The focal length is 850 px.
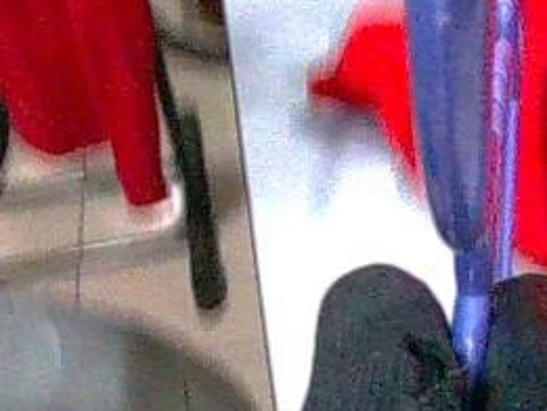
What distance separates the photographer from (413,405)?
6.5 cm

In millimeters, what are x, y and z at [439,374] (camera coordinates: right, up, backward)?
(14, -15, -71)

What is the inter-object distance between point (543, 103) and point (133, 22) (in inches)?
29.63

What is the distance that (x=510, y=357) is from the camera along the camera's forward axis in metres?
0.073

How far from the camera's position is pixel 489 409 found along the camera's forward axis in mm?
72

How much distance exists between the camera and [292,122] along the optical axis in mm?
378

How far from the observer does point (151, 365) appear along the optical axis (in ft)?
1.681

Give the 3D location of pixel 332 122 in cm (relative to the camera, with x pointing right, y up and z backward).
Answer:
(2.7, 3.6, -37.4)

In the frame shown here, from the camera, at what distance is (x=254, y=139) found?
1.236ft

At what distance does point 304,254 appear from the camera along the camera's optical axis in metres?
0.333

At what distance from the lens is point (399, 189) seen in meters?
0.345

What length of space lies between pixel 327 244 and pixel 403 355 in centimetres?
26.3

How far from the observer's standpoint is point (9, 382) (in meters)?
0.447

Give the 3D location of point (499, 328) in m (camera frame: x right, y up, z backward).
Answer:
(0.022, -0.012, -0.078)
